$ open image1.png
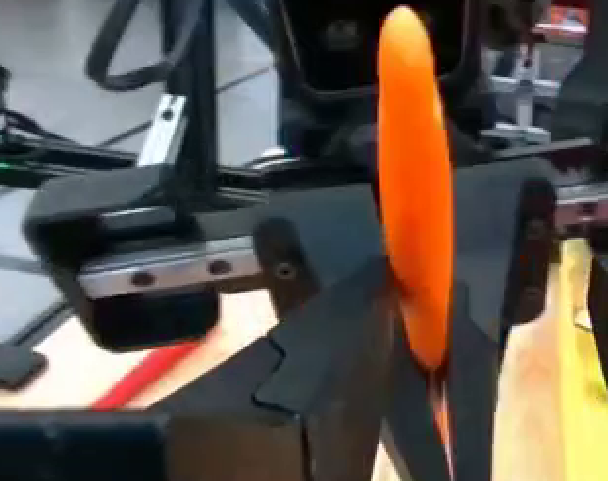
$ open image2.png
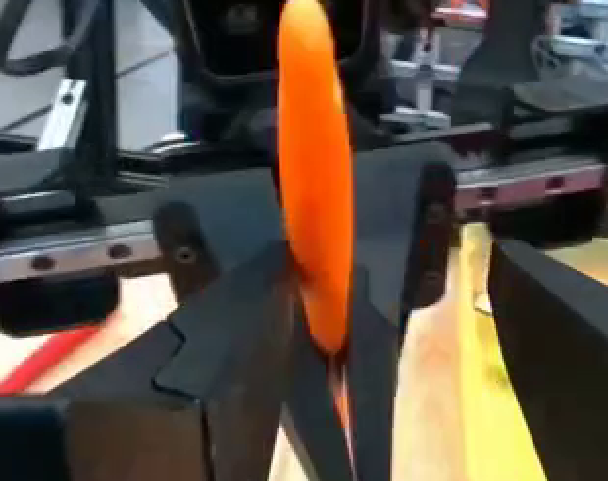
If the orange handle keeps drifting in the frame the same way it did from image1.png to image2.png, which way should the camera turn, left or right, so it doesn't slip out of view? left
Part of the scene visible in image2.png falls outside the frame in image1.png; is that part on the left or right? right
